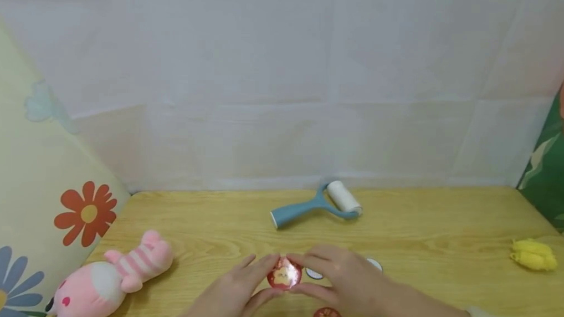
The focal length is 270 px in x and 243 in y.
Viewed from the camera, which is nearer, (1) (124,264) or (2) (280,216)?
(1) (124,264)

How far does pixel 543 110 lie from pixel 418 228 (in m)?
0.40

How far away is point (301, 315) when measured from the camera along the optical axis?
0.45m

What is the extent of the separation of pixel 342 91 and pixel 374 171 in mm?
243

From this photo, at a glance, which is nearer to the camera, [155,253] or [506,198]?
[155,253]

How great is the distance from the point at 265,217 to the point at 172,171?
26.4cm

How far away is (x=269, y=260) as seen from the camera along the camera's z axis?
0.38 m

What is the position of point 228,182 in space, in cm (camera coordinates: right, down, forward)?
(-13.7, 6.7, 70.3)

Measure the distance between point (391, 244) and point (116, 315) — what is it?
52.6 cm

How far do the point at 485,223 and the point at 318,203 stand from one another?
0.38 meters

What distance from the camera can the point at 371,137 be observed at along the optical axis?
2.011ft

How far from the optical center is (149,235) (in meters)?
0.54

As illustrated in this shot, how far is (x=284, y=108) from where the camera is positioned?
57.9 centimetres

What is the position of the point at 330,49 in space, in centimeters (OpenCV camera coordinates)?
(9.3, -22.9, 51.4)

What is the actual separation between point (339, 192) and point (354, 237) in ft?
0.39

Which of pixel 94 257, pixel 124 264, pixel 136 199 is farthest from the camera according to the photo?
pixel 136 199

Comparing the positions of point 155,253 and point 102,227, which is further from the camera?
point 102,227

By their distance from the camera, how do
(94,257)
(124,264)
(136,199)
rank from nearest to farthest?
(124,264)
(94,257)
(136,199)

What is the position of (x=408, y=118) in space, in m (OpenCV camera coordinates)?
(0.282, -0.099, 0.587)

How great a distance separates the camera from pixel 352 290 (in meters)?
0.32

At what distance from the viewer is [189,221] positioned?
638mm

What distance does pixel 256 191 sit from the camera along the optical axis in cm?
70.7

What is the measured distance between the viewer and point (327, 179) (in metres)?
0.69
